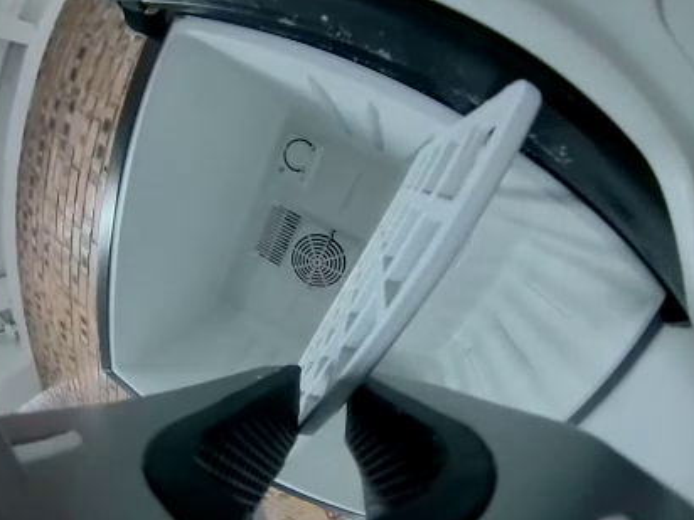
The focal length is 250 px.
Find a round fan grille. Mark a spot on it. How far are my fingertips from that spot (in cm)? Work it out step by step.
Where the fingertips would meet: pixel (307, 366), depth ~ 10.7 cm
Round fan grille: pixel (320, 263), depth ~ 35.9 cm
Forward = object depth - fingertip depth = 35.9 - 10.7 = 25.2 cm
Right of the fingertips ~ 0.3 cm
Down from the fingertips ~ -2.9 cm
Distance = sqrt(forward**2 + right**2 + down**2) = sqrt(25.2**2 + 0.3**2 + (-2.9)**2) = 25.4 cm
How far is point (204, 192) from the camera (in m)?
0.257
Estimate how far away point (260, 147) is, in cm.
30.9
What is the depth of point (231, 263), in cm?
40.1
